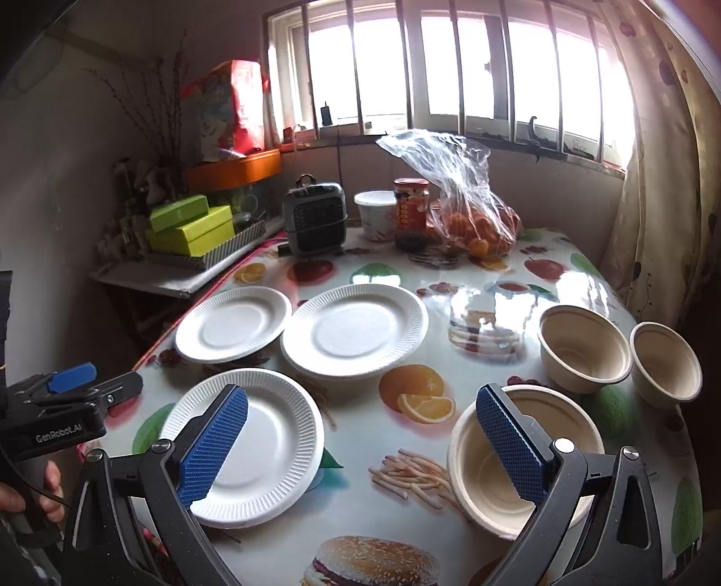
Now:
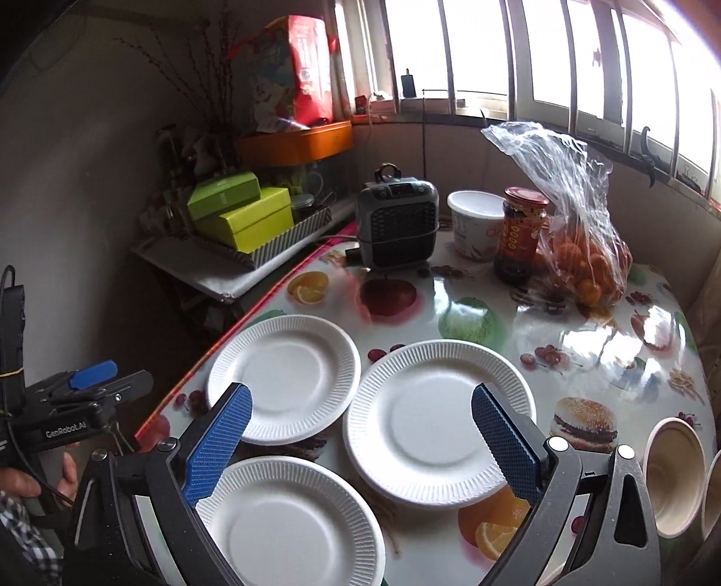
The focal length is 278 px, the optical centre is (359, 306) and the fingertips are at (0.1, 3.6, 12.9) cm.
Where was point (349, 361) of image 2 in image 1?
[283, 307]
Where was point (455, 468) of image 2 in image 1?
[370, 354]
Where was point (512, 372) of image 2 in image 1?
[410, 296]
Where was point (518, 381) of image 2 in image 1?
[415, 302]
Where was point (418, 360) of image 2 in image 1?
[336, 298]
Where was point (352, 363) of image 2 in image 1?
[285, 306]
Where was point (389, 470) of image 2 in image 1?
[317, 362]
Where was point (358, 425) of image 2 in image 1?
[292, 339]
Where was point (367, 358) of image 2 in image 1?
[297, 304]
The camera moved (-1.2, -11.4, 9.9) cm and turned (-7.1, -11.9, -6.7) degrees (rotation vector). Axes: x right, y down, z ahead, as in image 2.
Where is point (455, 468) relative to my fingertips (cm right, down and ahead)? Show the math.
Match in image 1: (370, 354)
Lens distortion: too large to triangulate
Estimated depth ≈ 19.4 cm
Right of the camera ≈ 8.1 cm
Down from the camera ≈ 13.6 cm
From the fingertips = (right, down, depth) - fingertips = (8.1, 13.6, 19.4) - (0.1, 3.6, 12.9) = (8.0, 10.0, 6.5) cm
Is that point where the fingertips would close? no
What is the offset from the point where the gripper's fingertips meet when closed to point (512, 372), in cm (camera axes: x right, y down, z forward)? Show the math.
Match in image 1: (410, 296)
Lens distortion: too large to triangulate
Estimated depth ≈ 24.1 cm
Right of the camera ≈ 15.2 cm
Down from the camera ≈ 6.5 cm
From the fingertips = (right, down, depth) - fingertips = (15.2, 6.5, 24.1) - (0.1, 3.6, 12.9) = (15.1, 2.9, 11.2) cm
Is that point where the fingertips would close? no
